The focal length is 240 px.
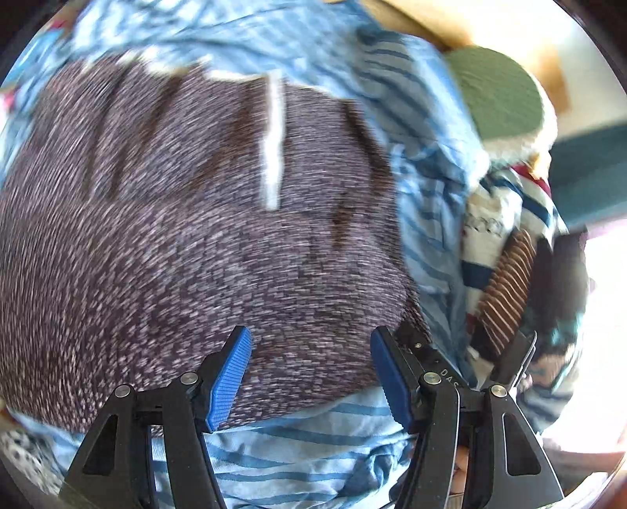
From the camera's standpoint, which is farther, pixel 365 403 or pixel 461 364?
pixel 461 364

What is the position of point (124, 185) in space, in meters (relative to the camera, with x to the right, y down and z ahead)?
(-0.174, -0.074, 0.168)

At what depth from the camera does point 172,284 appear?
0.514 ft

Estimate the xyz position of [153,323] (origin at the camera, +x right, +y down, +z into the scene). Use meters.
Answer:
(-0.113, 0.043, 0.143)

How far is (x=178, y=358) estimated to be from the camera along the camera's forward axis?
0.145 metres

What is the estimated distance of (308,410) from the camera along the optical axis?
21.9 cm

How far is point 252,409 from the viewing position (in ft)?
0.538

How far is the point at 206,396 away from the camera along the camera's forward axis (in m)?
0.067

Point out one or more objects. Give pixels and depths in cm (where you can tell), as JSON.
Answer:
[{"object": "blue striped blanket", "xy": [297, 442], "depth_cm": 20.1}, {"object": "brown striped knit", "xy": [505, 289]}, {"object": "green cushion", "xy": [498, 93]}, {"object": "white tag", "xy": [273, 144]}, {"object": "dark purple speckled knit garment", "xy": [204, 234]}]

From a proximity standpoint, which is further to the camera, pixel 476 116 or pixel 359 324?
pixel 476 116

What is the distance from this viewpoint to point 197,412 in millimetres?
61

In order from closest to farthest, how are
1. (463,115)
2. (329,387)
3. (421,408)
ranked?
(421,408)
(329,387)
(463,115)

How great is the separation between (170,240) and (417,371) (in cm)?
17.9

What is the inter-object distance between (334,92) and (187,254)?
0.338m

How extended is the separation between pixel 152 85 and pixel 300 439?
427 mm

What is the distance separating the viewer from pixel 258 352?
176 millimetres

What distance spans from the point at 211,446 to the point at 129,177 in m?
0.265

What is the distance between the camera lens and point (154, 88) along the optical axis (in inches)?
6.99
